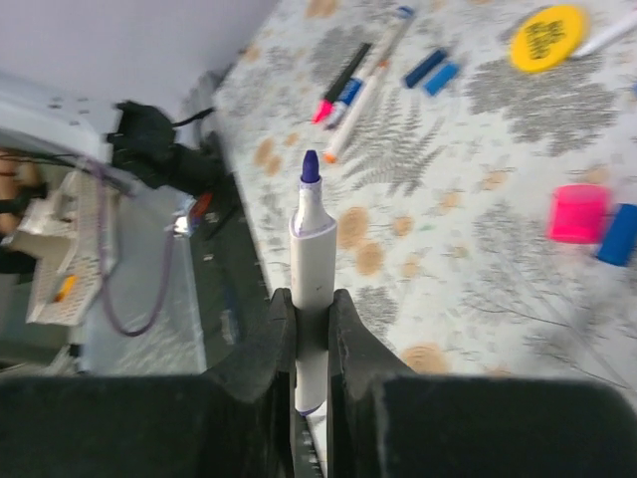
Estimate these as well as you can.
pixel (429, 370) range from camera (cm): 28.7
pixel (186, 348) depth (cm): 52.5
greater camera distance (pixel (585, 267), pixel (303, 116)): pixel (303, 116)
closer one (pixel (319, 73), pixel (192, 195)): pixel (319, 73)
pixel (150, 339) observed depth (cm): 60.4
